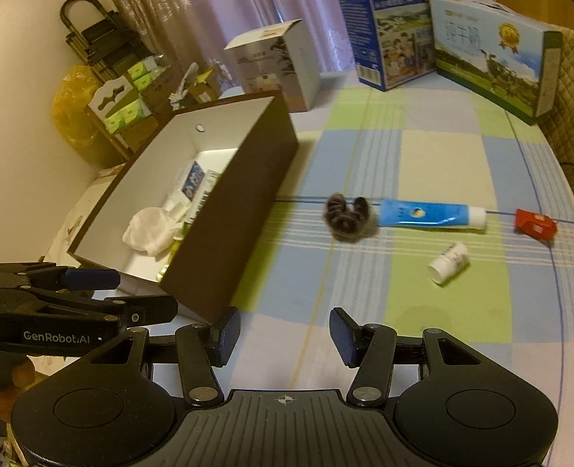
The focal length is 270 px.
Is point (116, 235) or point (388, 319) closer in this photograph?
point (388, 319)

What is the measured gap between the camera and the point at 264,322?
305 mm

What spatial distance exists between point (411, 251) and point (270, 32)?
459mm

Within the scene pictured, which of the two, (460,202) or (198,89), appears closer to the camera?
(460,202)

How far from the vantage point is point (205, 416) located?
0.05 meters

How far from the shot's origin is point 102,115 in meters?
1.15

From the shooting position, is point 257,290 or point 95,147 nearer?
point 257,290

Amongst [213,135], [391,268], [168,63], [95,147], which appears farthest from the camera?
[95,147]

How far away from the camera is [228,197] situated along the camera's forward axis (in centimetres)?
30.8

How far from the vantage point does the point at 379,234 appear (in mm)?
331

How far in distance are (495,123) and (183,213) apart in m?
0.57

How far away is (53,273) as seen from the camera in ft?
0.53

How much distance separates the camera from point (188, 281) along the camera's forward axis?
26.2cm

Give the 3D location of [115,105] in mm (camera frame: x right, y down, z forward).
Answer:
(-885, -675, 1133)

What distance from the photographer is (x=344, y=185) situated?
1.294ft

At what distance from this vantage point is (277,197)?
16.64 inches

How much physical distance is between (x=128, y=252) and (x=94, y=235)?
0.08 m

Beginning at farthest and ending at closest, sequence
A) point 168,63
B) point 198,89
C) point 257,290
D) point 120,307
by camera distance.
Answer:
point 168,63
point 198,89
point 257,290
point 120,307

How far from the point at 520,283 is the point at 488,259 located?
50 millimetres

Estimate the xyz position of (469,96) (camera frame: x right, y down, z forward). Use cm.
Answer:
(38.2, -29.4, 44.2)

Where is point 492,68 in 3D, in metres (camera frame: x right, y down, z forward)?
(0.398, -0.328, 0.358)

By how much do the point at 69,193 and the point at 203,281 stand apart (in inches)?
65.11

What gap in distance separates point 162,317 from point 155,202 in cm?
38.6
